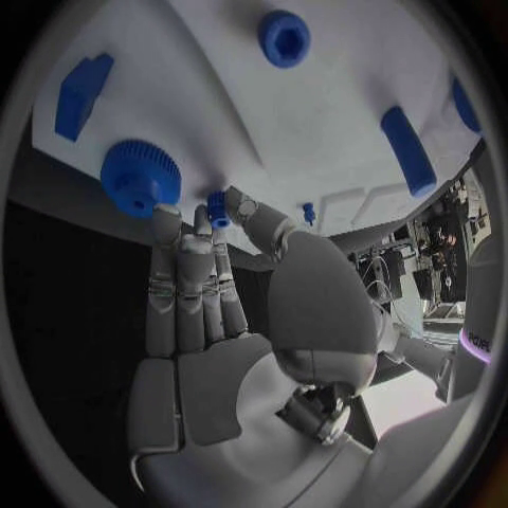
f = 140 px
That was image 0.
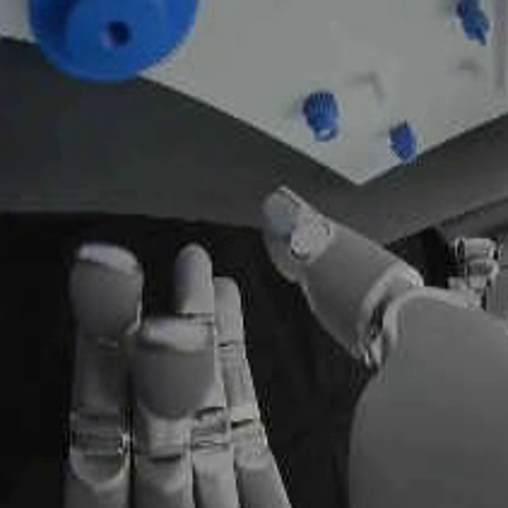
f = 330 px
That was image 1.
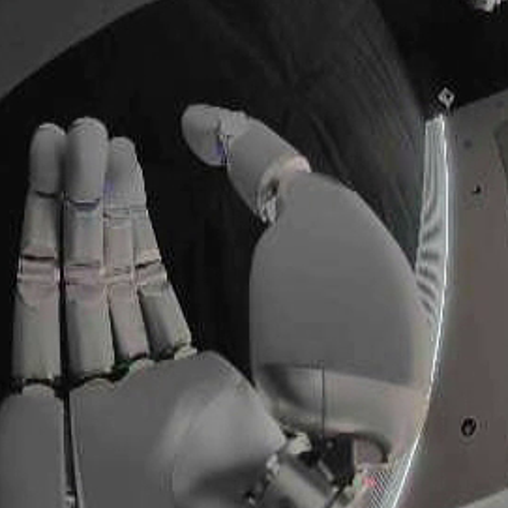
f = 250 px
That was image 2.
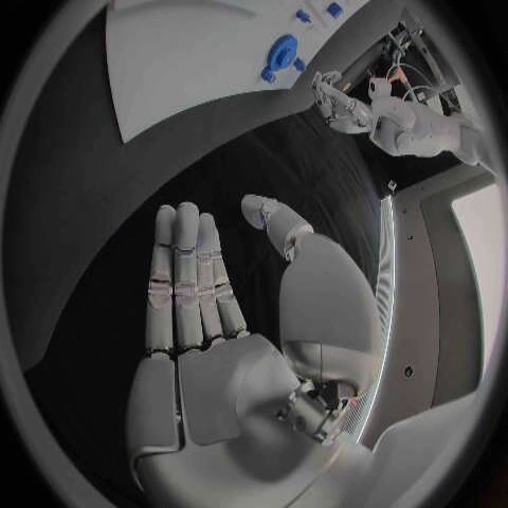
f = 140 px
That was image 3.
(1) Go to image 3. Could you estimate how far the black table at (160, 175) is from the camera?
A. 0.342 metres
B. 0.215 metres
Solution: B
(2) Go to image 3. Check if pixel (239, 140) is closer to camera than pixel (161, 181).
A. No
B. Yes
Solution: A
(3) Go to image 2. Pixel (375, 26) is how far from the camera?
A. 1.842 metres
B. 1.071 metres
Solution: A
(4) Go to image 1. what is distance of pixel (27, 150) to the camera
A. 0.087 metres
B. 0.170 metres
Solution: B
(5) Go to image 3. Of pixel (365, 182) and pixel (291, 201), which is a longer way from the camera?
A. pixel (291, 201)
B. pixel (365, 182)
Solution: B
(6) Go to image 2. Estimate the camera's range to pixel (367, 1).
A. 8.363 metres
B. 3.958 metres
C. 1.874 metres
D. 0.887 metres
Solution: C
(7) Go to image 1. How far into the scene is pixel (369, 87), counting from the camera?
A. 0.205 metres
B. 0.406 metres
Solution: A
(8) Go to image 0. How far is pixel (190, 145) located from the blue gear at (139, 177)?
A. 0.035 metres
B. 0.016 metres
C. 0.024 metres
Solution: A
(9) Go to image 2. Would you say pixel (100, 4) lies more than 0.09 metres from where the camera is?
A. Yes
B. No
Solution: A
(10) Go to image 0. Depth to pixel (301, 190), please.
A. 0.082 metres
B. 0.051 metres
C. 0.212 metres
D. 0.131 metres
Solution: D
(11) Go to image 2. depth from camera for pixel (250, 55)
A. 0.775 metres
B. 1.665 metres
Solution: A
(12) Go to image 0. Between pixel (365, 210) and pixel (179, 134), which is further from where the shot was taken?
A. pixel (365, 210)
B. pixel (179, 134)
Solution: A
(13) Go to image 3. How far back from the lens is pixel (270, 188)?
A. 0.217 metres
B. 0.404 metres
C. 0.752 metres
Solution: C
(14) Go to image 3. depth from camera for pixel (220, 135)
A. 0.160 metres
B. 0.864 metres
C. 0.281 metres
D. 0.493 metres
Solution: C
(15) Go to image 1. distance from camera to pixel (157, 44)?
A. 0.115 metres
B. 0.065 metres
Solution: A
